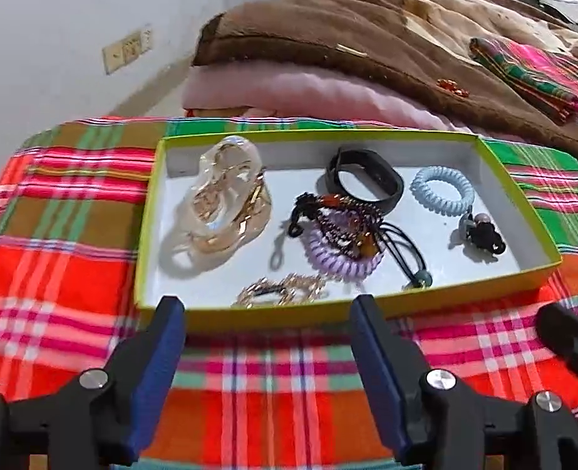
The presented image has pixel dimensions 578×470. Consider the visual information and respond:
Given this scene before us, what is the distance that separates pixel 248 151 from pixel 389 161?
0.130 meters

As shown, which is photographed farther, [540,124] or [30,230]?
[540,124]

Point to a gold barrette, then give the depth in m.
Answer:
(283,291), 0.230 m

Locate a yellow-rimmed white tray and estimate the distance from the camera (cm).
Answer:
(515, 279), 22.3 cm

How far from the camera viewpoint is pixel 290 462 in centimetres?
17.0

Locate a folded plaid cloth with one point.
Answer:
[547,75]

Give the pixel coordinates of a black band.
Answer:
[365,178]

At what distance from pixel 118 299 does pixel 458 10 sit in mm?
1082

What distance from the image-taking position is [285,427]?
0.181 m

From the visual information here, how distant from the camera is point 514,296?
9.56 inches

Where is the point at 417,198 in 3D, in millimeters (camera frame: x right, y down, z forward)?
(104, -28, 298)

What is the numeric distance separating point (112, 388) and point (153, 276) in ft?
0.535

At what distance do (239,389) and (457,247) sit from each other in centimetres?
18.4

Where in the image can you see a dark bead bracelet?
[340,235]

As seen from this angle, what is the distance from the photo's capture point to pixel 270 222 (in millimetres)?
272

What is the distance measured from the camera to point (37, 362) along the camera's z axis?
0.179 m

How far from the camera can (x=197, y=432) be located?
0.174 meters

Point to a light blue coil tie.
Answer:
[443, 191]

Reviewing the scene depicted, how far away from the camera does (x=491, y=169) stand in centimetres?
30.5

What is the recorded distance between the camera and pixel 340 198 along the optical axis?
0.861 ft

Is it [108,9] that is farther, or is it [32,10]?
[108,9]

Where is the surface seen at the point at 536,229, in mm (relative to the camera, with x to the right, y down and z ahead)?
(191, 0, 253)

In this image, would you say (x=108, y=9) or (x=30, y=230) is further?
(x=108, y=9)
